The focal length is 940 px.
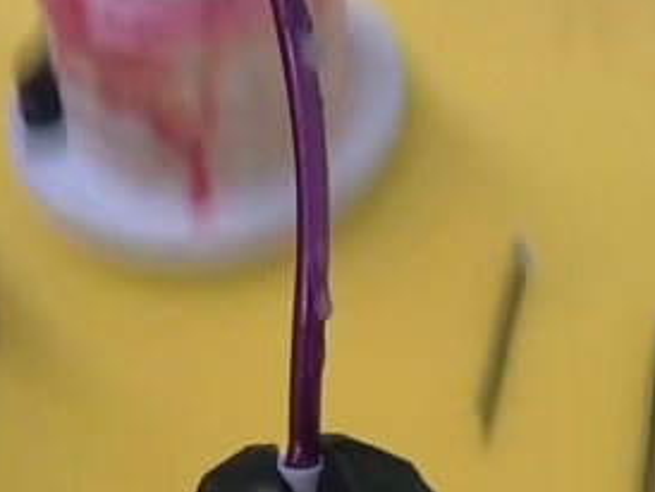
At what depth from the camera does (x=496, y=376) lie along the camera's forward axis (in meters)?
0.244

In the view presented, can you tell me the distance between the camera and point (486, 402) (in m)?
0.239

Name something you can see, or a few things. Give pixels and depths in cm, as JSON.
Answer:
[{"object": "dark red candle", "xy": [309, 168], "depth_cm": 10.0}]

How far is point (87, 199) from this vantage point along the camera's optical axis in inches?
10.56

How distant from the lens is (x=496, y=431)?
9.21 inches

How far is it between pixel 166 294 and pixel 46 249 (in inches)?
1.64

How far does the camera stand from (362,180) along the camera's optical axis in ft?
0.903

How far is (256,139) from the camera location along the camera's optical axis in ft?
0.822

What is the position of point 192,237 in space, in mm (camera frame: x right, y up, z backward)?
(-38, 1, -260)

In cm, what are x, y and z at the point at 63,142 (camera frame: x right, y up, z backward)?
(-7.9, 3.0, -27.7)

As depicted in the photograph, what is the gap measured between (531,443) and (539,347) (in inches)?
1.12

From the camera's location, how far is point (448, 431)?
23.4 centimetres

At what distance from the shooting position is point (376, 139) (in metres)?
0.273
